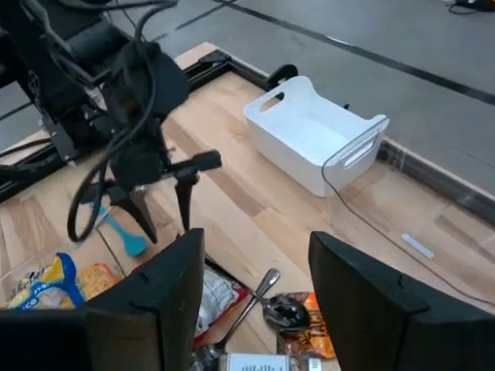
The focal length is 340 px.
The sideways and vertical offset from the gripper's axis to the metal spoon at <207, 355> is 3.4 centimeters left and 26.0 centimeters down.
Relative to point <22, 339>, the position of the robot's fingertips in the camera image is higher.
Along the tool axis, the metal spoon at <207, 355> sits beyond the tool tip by 19.6 centimeters.
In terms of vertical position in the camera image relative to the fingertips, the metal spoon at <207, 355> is further down.
